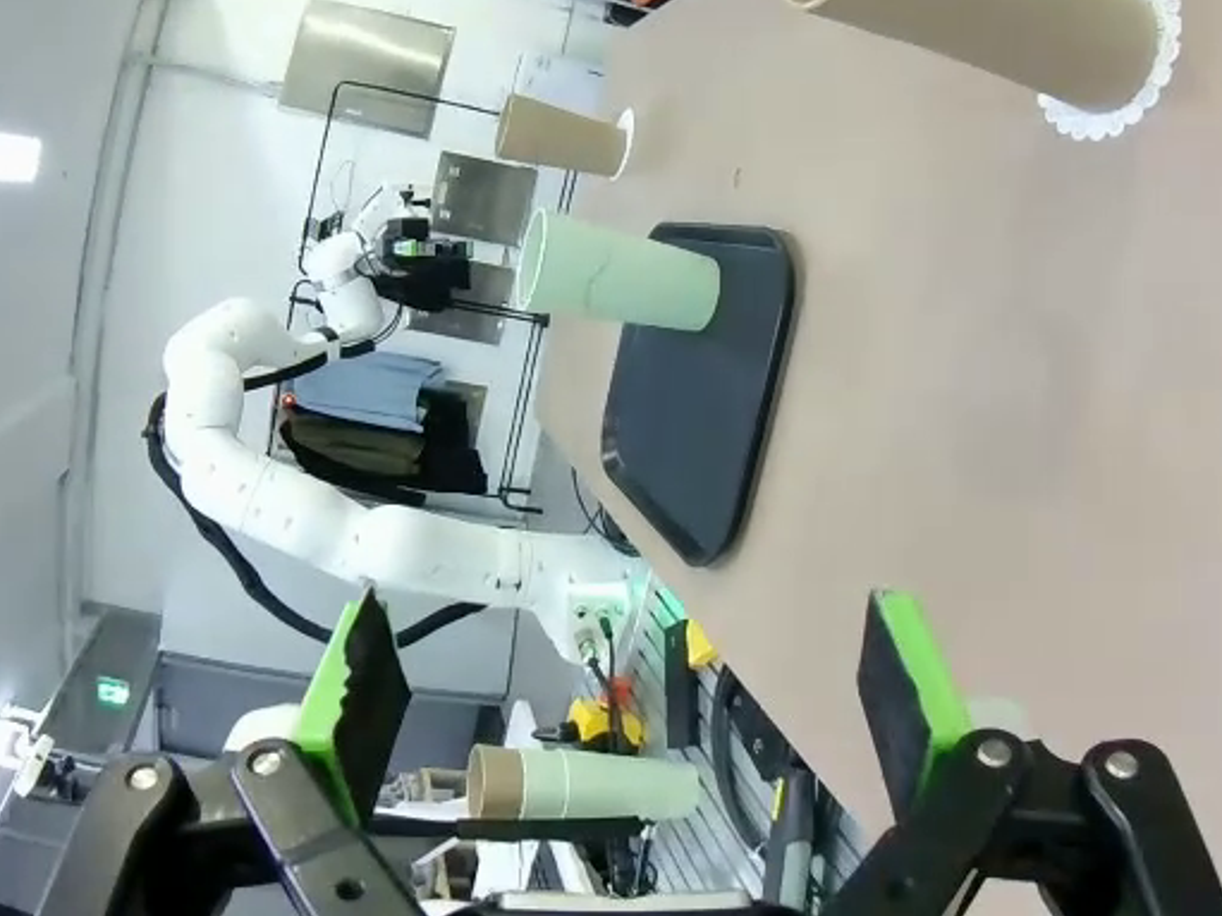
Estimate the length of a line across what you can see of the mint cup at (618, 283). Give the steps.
Real size ≈ 6.7 cm
Edge pixels: (613, 318), (626, 235)
Size in the image = √((626 - 613)² + (318 - 235)²) = 84 px
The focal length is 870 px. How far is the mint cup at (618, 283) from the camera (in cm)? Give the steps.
Depth = focal length · real size / size in the image = 870 · 6.7 / 84 = 69.4 cm
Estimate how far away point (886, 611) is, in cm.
12.4
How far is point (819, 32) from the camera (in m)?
0.62
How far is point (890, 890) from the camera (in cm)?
7.3
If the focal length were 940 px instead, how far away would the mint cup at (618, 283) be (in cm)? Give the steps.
Depth = focal length · real size / size in the image = 940 · 6.7 / 84 = 75.0 cm
